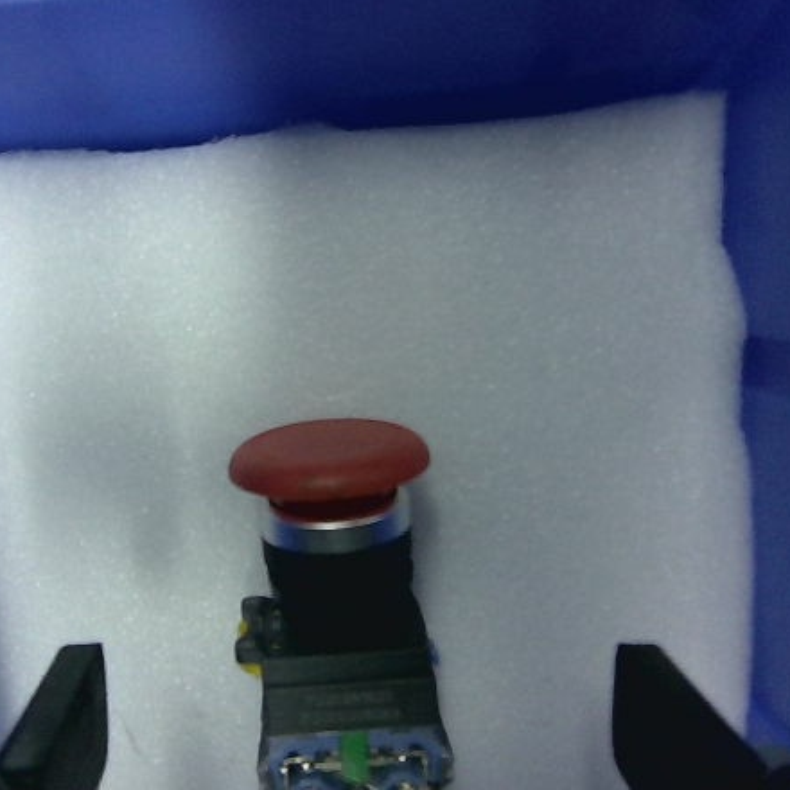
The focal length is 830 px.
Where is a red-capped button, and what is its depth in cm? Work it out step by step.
Pixel: (307, 465)
Edges: (235, 483), (424, 445)
Size in the image = √((424 - 235)² + (483 - 445)²) = 193 px
Physical size ≈ 3.6 cm
Depth = focal length · physical size / size in the image = 830 · 3.6 / 193 = 15.5 cm
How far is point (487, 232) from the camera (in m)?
0.177
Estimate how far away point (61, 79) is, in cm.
15.9
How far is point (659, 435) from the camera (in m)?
0.180
